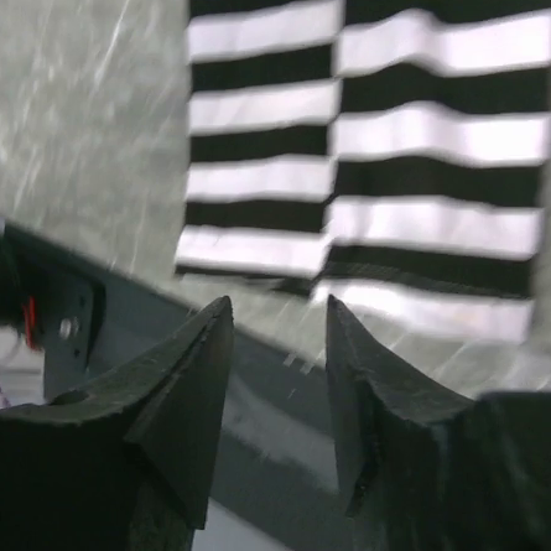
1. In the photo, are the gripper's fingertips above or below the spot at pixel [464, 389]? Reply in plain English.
In the photo, the gripper's fingertips are above the spot at pixel [464, 389].
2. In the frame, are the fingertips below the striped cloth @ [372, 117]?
Yes.
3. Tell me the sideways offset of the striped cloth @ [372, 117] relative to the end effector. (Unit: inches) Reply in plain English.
The left-right offset of the striped cloth @ [372, 117] with respect to the end effector is 1.6 inches to the right.
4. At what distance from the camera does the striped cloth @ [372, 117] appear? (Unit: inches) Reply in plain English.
The image puts the striped cloth @ [372, 117] at a depth of 9.2 inches.
